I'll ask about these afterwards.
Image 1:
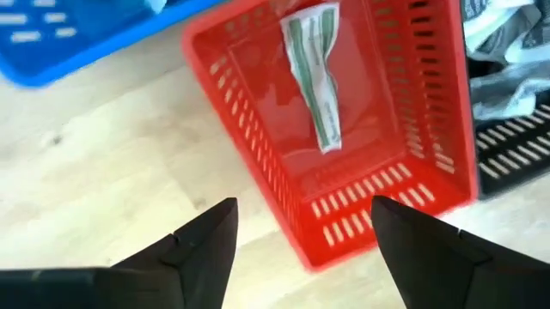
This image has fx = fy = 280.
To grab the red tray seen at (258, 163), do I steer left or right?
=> left
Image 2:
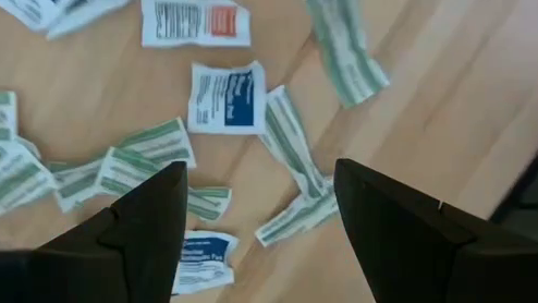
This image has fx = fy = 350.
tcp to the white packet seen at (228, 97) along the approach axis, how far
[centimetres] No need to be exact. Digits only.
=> 11
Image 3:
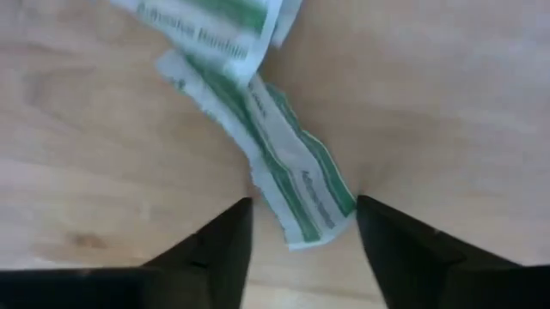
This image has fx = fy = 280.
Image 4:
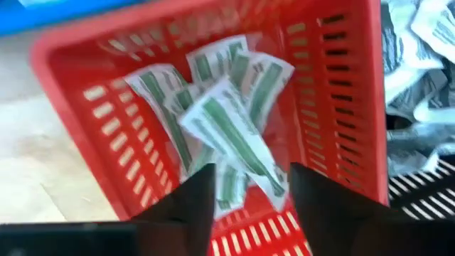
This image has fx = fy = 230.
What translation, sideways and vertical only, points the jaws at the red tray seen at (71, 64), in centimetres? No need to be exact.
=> left by 6 / up by 5
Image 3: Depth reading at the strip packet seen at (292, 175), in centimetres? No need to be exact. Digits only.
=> 10
